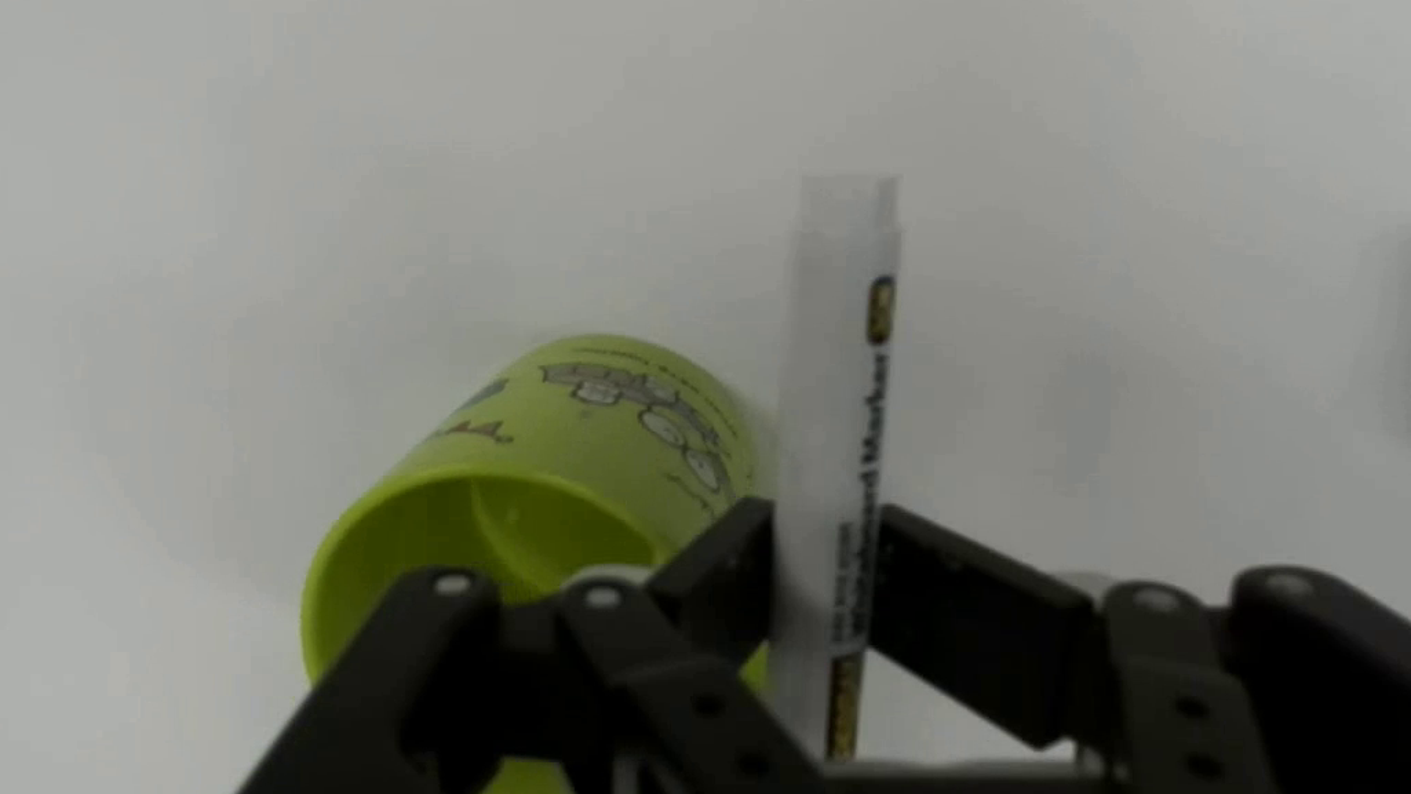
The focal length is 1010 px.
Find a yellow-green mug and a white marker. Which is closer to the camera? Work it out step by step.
Yellow-green mug: pixel (579, 470), depth ~ 18.2 cm
White marker: pixel (849, 232), depth ~ 12.9 cm
Comparison: 12.9 < 18.2
Closer to the camera: white marker
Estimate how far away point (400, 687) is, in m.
0.104
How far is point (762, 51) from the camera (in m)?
0.236
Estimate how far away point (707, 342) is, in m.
0.262
